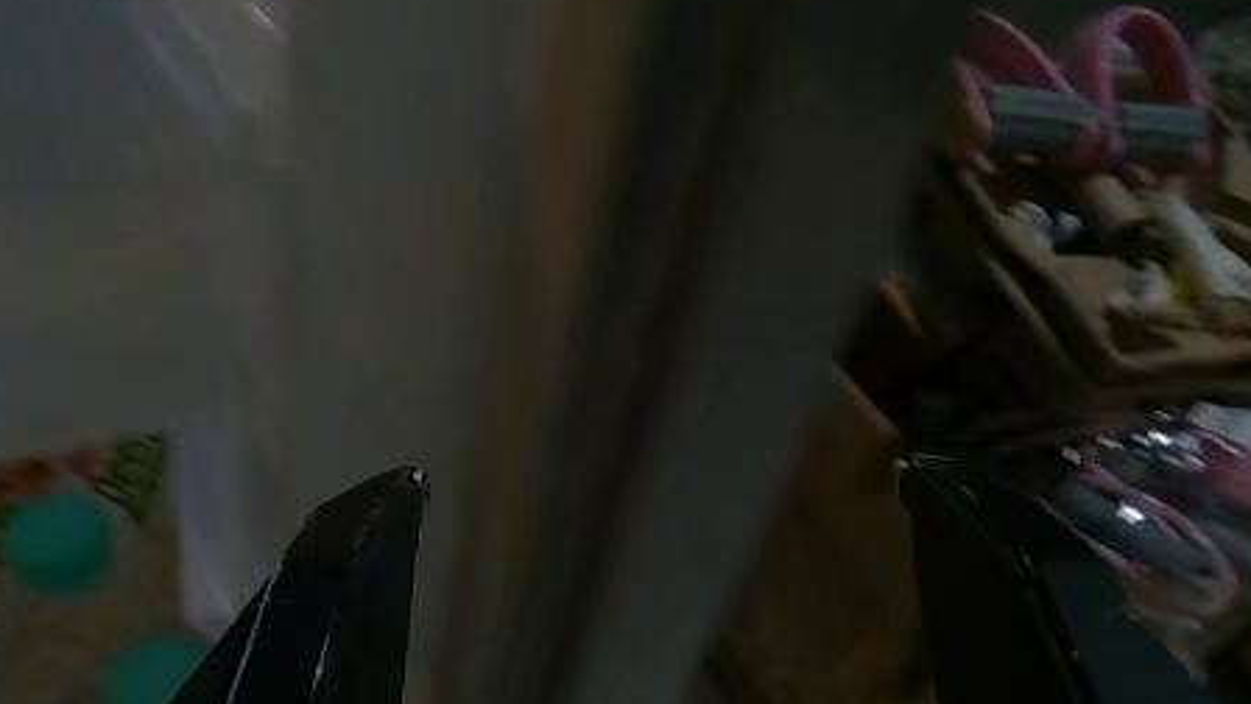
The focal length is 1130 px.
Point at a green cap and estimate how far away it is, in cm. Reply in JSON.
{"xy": [57, 537], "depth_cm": 28.8}
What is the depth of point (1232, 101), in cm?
98.3
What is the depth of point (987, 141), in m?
0.69
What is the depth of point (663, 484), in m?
0.19
